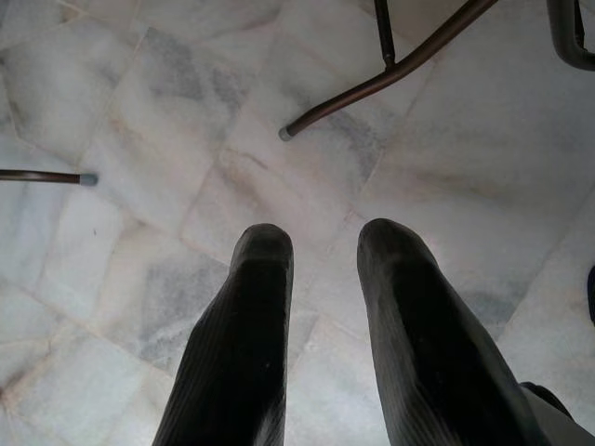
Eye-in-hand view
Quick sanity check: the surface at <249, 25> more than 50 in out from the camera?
no

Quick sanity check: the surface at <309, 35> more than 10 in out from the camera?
yes

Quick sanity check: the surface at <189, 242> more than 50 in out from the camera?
no

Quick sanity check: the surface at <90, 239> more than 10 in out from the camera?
yes

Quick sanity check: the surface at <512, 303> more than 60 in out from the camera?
no

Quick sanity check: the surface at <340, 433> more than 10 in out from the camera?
yes

